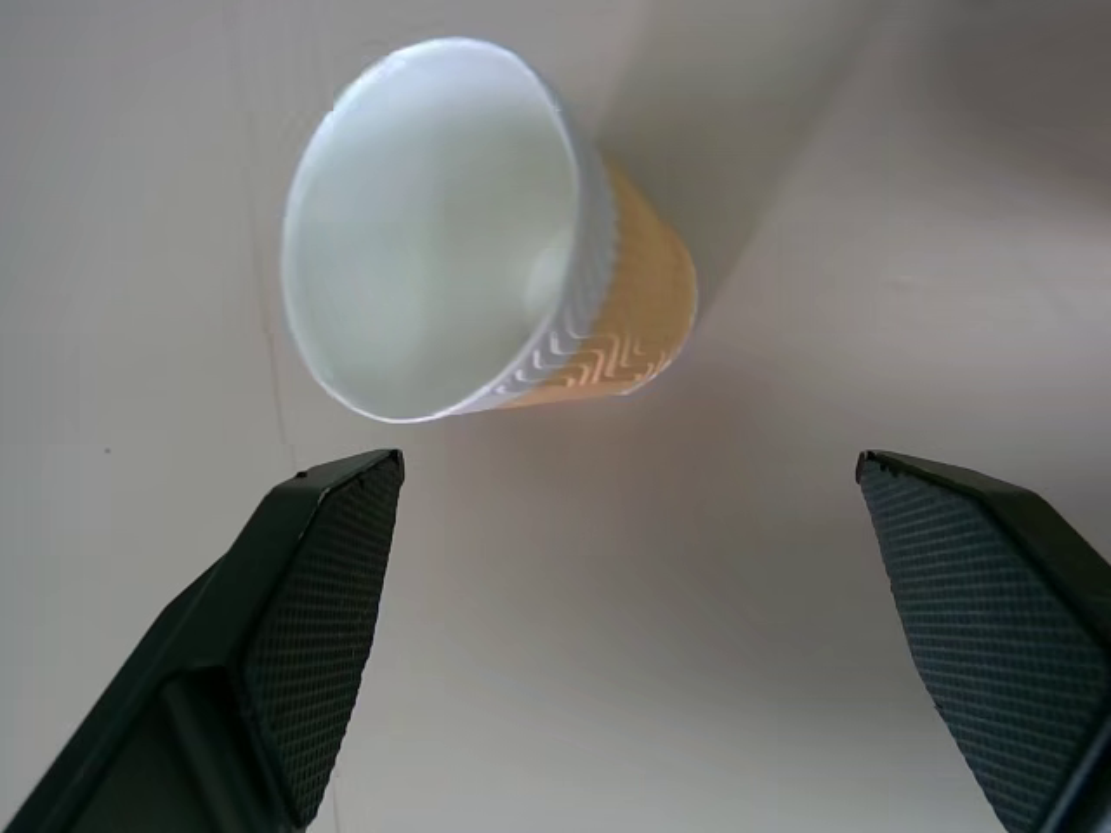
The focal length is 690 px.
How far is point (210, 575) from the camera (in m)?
0.065
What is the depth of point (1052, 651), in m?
0.064
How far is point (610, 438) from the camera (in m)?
0.193
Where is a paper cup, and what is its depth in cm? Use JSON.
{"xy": [476, 268], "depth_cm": 17.2}
